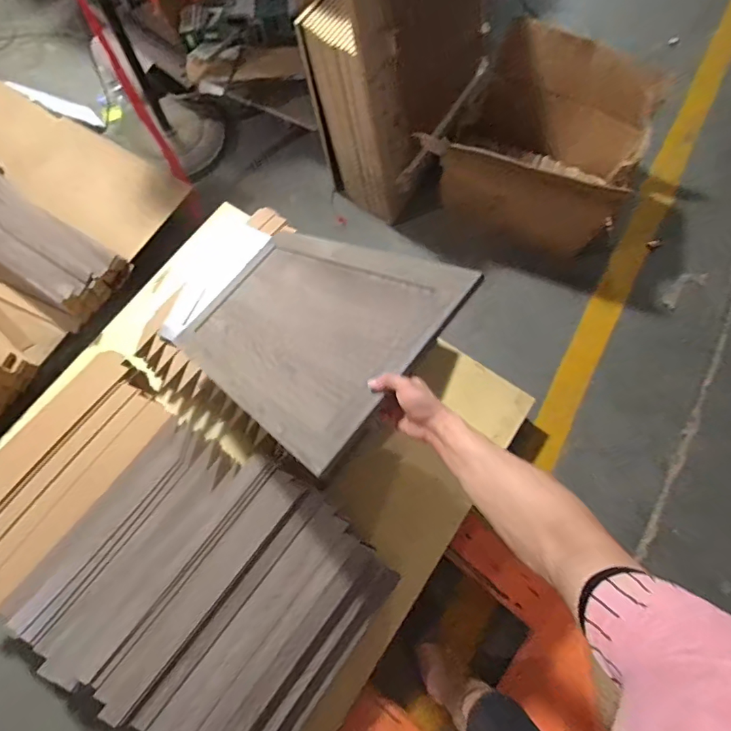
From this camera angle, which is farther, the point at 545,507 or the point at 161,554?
the point at 161,554

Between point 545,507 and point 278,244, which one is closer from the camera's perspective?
point 545,507

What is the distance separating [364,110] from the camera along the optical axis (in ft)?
4.210

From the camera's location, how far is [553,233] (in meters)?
1.556

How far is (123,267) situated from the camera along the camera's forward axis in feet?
4.569

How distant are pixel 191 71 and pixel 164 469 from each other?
1.278m

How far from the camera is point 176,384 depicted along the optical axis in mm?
1229

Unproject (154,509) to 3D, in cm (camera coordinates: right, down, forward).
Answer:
(-51.1, 34.9, 108.9)

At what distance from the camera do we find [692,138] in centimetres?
202.4

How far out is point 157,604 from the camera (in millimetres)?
1007

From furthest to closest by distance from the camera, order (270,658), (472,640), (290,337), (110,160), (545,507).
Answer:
(110,160) → (472,640) → (270,658) → (290,337) → (545,507)

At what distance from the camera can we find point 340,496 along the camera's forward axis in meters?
1.115

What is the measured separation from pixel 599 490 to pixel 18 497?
5.393 ft

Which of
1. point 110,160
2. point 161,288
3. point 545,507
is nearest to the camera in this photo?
point 545,507

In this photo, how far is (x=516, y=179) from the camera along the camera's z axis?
1.399 m

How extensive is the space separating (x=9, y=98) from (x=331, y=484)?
1.772 m

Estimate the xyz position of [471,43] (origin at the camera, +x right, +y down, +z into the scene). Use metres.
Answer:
(0.390, -1.186, 1.693)

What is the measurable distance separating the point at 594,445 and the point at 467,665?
774 mm

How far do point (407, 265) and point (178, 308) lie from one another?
71.7 cm

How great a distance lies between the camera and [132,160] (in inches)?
61.92

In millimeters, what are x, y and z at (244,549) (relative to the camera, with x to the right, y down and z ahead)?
(-279, 422, 1036)

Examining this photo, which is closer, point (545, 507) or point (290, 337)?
point (545, 507)

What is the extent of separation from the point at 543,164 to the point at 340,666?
1.745 m
